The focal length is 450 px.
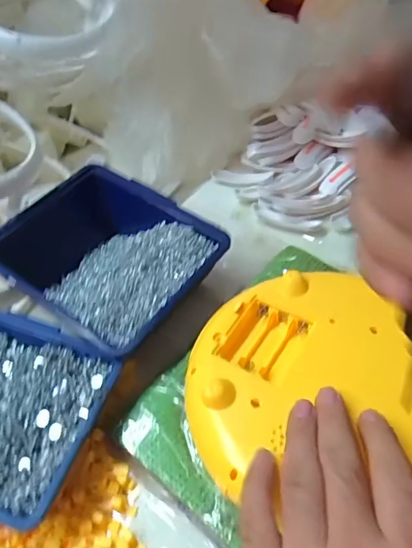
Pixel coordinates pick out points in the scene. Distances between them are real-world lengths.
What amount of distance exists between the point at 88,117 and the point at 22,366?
1.211 ft

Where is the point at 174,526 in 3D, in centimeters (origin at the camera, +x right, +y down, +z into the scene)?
(-1.9, 15.6, 28.0)

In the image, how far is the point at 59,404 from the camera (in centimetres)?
30.5

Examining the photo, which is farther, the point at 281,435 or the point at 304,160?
the point at 304,160

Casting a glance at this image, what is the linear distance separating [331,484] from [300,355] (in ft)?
0.349

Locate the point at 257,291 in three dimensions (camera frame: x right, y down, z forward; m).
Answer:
(0.038, 0.013, 0.333)

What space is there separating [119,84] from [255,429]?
13.69 inches

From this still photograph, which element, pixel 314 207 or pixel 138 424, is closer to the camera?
pixel 138 424

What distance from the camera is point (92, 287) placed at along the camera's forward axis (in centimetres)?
36.2

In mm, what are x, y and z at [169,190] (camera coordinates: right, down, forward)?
(-41, -92, 503)

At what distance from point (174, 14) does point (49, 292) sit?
0.296 meters

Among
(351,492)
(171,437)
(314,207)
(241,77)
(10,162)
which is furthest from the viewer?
(10,162)

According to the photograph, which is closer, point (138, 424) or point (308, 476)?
point (308, 476)

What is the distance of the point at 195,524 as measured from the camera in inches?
11.05

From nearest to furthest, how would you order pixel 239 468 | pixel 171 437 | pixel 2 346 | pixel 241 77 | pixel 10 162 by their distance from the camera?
pixel 239 468 < pixel 171 437 < pixel 2 346 < pixel 241 77 < pixel 10 162

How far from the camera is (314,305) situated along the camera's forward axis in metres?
0.317

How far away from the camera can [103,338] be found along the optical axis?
1.065 feet

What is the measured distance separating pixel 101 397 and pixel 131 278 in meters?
0.096

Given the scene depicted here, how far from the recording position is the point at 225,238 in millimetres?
375

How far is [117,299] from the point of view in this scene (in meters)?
0.344

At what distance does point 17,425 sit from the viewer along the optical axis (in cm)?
29.5

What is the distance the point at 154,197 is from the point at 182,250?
0.214ft

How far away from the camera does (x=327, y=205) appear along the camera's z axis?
1.508 feet
